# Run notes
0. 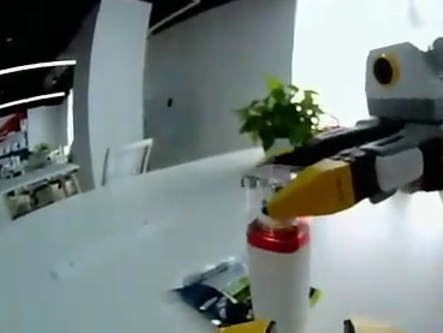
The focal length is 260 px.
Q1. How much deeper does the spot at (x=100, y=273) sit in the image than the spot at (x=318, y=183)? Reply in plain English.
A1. The difference in camera distance, the spot at (x=100, y=273) minus the spot at (x=318, y=183), is 0.22 meters.

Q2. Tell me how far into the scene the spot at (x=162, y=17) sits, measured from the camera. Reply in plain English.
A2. Relative to the camera, the spot at (x=162, y=17) sits at a depth of 3.05 meters.

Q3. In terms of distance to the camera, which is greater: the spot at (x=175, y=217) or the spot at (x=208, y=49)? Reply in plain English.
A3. Comparing the spot at (x=175, y=217) with the spot at (x=208, y=49), the object at greater depth is the spot at (x=208, y=49).

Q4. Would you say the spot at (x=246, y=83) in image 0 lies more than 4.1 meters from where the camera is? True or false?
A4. false

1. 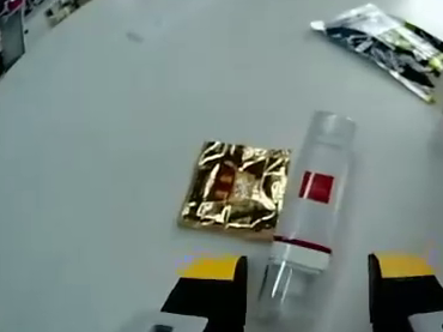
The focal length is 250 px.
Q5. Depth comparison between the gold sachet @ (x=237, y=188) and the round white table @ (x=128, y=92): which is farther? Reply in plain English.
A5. Between the gold sachet @ (x=237, y=188) and the round white table @ (x=128, y=92), the greater distance from the camera belongs to the round white table.

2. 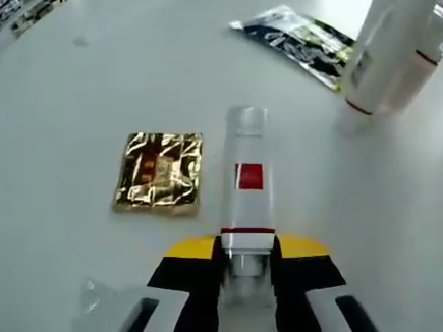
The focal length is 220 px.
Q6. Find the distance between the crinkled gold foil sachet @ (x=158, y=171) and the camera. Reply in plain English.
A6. Along the camera's viewing axis, the crinkled gold foil sachet @ (x=158, y=171) is 0.15 meters out.

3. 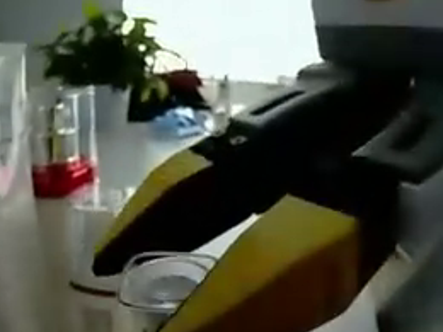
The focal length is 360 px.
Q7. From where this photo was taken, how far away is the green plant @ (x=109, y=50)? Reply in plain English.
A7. The distance from the camera to the green plant @ (x=109, y=50) is 0.90 meters.

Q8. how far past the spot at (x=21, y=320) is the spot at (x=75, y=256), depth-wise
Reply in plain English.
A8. From the viewpoint, the spot at (x=75, y=256) is farther than the spot at (x=21, y=320) by approximately 0.02 meters.

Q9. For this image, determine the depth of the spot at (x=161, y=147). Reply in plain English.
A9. The spot at (x=161, y=147) is at a depth of 0.78 meters.

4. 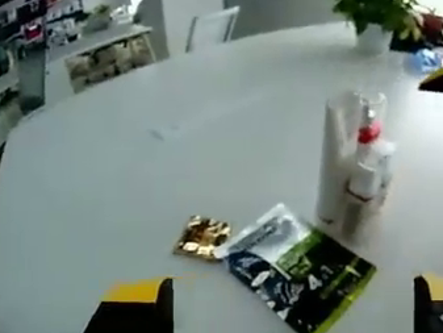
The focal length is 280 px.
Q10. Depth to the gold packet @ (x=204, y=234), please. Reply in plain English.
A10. The image puts the gold packet @ (x=204, y=234) at a depth of 0.35 meters.

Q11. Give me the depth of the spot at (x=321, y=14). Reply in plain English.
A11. Relative to the camera, the spot at (x=321, y=14) sits at a depth of 2.28 meters.

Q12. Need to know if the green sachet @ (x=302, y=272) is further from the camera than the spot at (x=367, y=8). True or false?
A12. false

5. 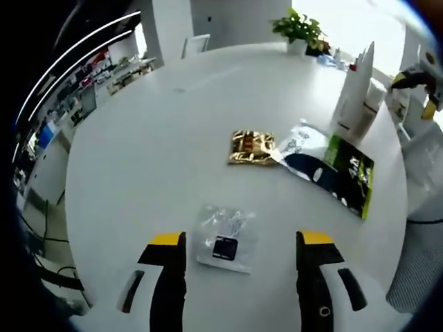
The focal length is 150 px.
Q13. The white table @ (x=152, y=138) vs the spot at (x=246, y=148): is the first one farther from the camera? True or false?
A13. true

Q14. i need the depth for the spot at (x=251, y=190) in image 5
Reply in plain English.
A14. The spot at (x=251, y=190) in image 5 lies at roughly 0.16 meters from the camera.

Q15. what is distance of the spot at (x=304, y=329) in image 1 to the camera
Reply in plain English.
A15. The spot at (x=304, y=329) in image 1 has a depth from the camera of 0.11 meters.

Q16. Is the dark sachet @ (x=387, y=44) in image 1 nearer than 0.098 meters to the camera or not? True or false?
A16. false

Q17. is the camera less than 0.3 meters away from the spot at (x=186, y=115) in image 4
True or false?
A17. false

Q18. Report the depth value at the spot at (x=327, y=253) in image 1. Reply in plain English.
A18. The image puts the spot at (x=327, y=253) in image 1 at a depth of 0.10 meters.

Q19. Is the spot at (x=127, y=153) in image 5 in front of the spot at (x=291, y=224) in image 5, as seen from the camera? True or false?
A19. false

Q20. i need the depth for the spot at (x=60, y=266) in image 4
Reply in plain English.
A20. From the lens, the spot at (x=60, y=266) in image 4 is about 0.34 meters away.

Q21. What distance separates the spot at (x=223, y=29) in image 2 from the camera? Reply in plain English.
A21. The z-distance from the camera to the spot at (x=223, y=29) in image 2 is 0.23 meters.

